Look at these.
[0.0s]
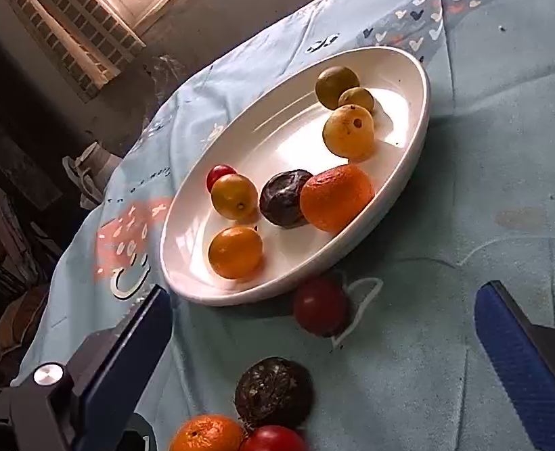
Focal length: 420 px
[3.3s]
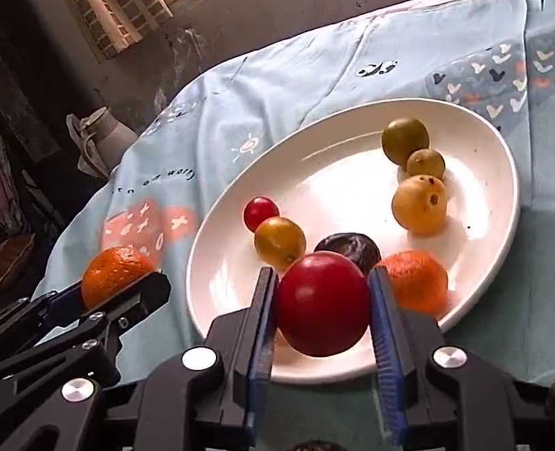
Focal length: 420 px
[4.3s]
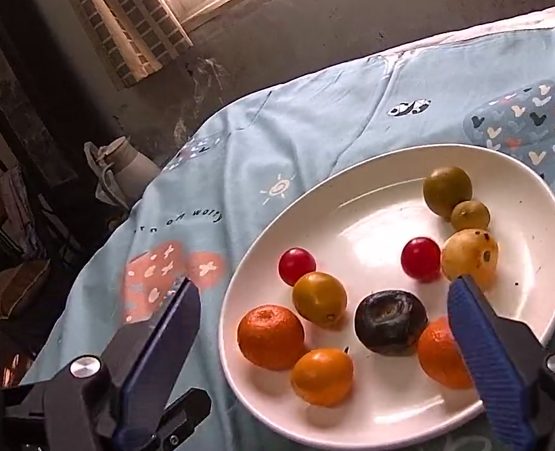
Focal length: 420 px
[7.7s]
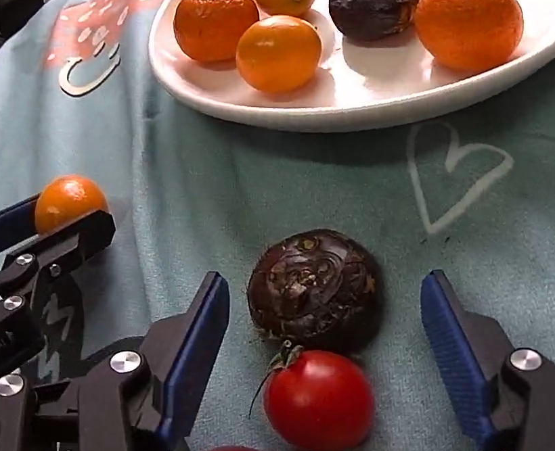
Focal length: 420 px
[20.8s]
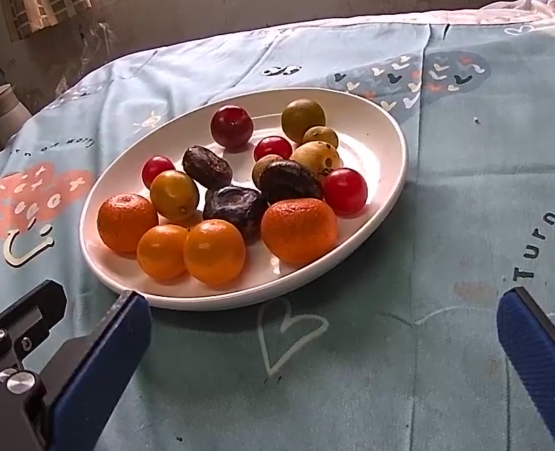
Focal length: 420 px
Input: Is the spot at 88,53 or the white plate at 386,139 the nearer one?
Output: white plate at 386,139
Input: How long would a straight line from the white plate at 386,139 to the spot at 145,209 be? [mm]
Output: 186
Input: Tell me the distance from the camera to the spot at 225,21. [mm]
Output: 1087
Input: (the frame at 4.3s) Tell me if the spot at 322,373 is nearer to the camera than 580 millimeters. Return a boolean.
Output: True
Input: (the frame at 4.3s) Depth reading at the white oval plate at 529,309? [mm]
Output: 209
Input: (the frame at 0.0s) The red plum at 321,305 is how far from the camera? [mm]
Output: 217
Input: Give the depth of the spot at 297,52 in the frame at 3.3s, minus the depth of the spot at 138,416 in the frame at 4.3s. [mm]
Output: 546
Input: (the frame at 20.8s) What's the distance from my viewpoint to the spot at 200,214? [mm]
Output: 320
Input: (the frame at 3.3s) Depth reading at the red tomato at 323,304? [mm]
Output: 104
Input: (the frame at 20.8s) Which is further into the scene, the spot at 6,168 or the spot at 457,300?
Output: spot at 6,168
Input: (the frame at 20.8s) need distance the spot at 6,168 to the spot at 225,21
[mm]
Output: 845
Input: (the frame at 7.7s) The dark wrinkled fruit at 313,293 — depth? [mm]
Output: 122
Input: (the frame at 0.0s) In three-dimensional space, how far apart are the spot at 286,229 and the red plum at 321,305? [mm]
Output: 93
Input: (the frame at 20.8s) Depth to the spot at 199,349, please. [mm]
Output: 235
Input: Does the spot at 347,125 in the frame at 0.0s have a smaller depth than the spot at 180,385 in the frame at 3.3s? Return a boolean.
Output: False
